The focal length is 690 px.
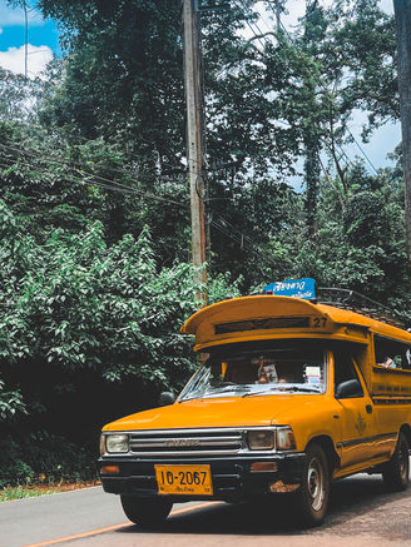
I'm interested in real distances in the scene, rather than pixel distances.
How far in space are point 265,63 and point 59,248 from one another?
17.7m

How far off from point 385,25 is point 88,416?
2929 centimetres

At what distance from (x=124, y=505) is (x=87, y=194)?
17715mm

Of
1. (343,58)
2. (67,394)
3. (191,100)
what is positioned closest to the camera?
(67,394)

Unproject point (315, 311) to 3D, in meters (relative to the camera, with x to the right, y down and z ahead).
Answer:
(1.19, 0.41, 7.34)

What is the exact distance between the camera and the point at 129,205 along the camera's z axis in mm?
24750

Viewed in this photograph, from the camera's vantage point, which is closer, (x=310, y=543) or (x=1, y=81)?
(x=310, y=543)

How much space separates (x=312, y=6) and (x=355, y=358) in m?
34.6

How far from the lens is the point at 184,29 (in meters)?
18.6

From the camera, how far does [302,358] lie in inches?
296

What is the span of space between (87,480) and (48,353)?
2621mm

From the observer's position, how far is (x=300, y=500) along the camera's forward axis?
626 cm

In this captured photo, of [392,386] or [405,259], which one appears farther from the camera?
[405,259]

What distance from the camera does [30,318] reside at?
1228 centimetres

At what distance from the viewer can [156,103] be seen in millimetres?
27821

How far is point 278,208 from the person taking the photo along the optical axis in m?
27.6

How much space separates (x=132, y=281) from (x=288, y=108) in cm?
1643

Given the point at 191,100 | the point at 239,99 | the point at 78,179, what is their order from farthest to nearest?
the point at 239,99
the point at 78,179
the point at 191,100

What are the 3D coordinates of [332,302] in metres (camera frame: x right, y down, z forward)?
(1.66, 0.38, 8.85)

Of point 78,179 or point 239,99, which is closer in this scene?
point 78,179

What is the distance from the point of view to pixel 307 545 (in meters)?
5.65

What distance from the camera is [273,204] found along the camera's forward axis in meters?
27.3

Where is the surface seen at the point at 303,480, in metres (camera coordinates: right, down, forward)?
(0.92, 1.94, 6.22)
